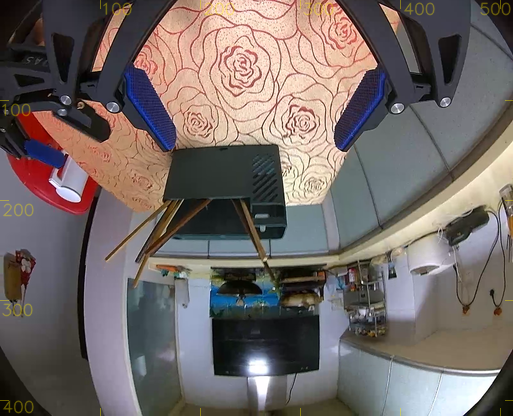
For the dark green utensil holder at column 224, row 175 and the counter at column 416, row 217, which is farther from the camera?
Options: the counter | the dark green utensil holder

the counter

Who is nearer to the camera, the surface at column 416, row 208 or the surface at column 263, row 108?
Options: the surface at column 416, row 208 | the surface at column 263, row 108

the surface at column 263, row 108

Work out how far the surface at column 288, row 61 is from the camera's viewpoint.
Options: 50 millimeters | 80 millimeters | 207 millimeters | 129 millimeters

207 millimeters

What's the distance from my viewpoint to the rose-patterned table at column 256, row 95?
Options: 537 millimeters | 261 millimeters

261 millimeters

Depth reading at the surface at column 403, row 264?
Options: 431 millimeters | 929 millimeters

929 millimeters

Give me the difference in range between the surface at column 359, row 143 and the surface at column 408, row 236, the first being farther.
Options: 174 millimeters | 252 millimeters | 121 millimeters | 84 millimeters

174 millimeters

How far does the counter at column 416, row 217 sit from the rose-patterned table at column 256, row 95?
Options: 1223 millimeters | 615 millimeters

615 millimeters

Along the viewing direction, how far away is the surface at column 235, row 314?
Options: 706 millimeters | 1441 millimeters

1441 millimeters

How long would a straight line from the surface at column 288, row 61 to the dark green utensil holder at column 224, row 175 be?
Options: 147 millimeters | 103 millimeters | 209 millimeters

209 millimeters

